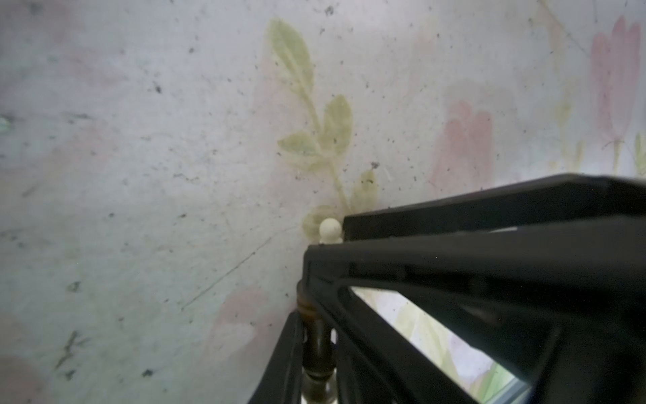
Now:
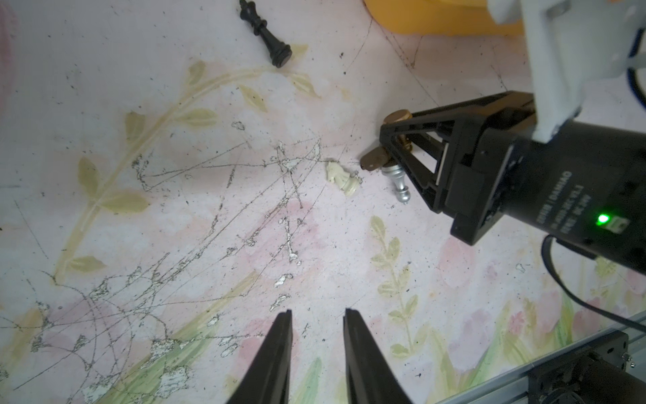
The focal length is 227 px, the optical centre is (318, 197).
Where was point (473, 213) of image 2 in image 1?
moved
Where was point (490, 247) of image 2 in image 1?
[522, 149]
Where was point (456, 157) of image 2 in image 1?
moved
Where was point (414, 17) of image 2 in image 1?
out of view
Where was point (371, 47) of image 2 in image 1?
out of view
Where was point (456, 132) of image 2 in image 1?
moved
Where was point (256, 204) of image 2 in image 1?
out of view
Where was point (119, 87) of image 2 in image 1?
out of view
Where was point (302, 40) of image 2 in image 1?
out of view
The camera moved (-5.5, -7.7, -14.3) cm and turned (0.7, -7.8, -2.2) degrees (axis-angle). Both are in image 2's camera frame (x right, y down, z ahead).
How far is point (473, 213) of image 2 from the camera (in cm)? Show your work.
Match in image 1: it moved, so can't triangulate
Estimated depth ≈ 12.7 cm
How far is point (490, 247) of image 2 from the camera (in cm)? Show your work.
Match in image 1: (522, 149)
Lens distortion: small
Corrected for the turn = (522, 149) rotated by (-0.7, 7.8, 2.2) degrees = (587, 155)
Disparity in x = 587 − 490 = 97 px
Pixels from centre = 587 − 318 = 269 px
Depth = (focal length × move right − pixels from centre × move ahead) / disparity = (227 × (-5.5) − 269 × (-14.3)) / 97 = (-1248.5 − (-3846.7)) / 97 = 2598.2 / 97 = 26.8 cm
